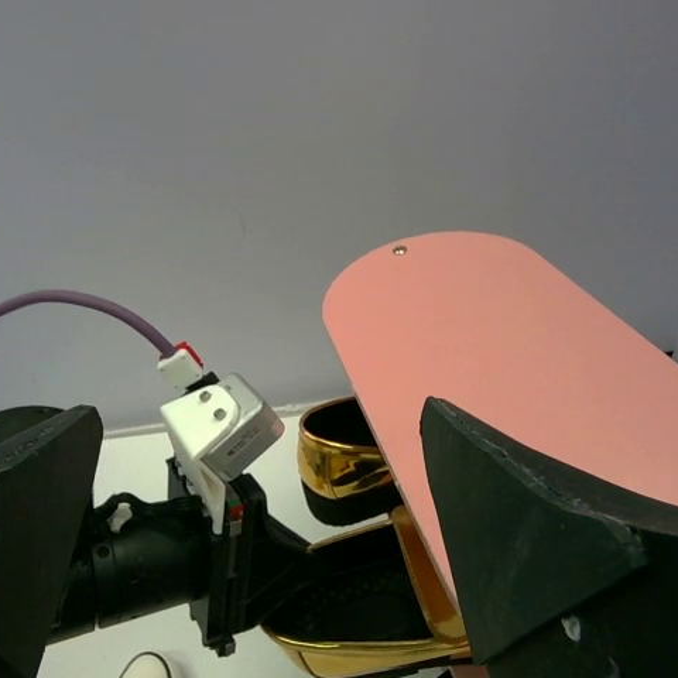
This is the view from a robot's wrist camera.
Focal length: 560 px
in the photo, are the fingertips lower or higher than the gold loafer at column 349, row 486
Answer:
higher
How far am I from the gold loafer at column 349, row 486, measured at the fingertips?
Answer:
roughly 32.4 centimetres
